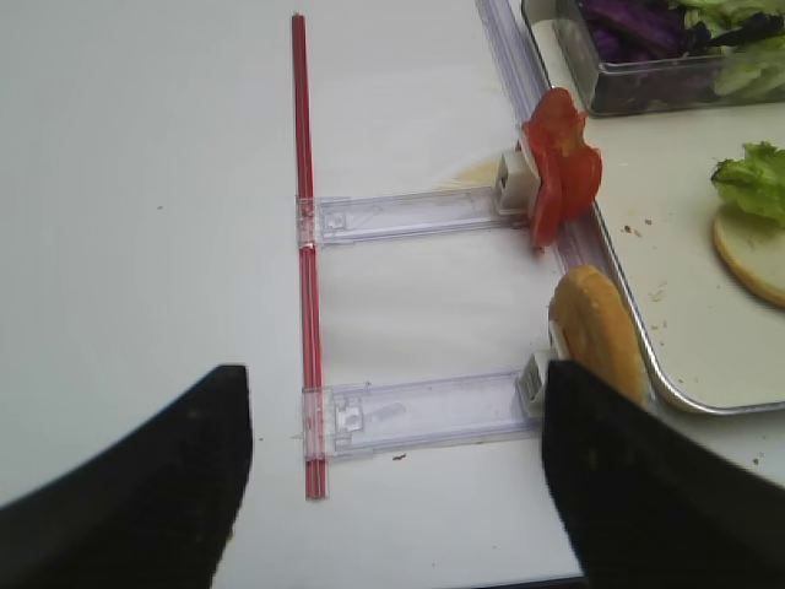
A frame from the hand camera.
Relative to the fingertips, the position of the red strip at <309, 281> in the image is higher.
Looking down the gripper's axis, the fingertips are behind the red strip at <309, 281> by 22.8 centimeters.
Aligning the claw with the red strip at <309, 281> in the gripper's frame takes 4.9 centimeters left and 6.9 centimeters down.
